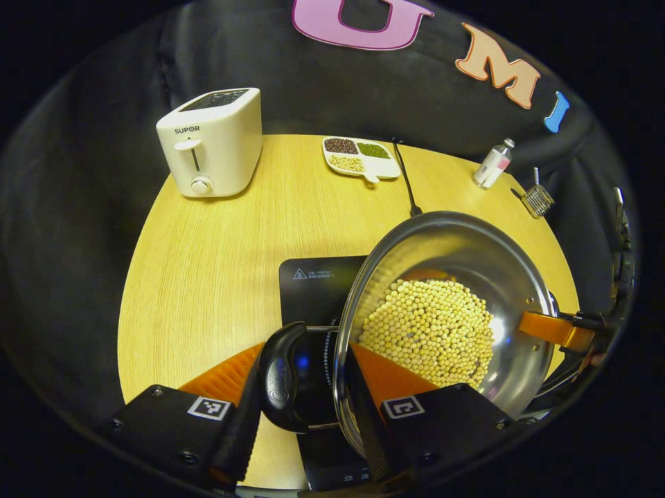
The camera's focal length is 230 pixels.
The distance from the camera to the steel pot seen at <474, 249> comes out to four inches.
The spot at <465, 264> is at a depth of four inches.
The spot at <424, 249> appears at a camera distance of four inches.
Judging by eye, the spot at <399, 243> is three inches from the camera.
